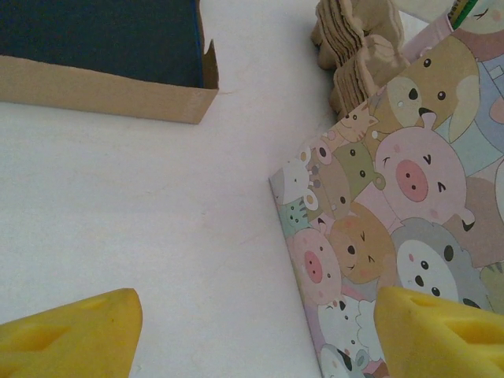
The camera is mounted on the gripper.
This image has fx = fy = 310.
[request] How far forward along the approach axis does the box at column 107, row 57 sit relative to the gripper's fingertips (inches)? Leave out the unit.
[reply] 9.1
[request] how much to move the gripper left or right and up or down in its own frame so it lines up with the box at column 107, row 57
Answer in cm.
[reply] 13.4 to the left and 5.9 up
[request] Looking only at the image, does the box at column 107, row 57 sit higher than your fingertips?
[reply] yes
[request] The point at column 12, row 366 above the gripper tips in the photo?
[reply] no
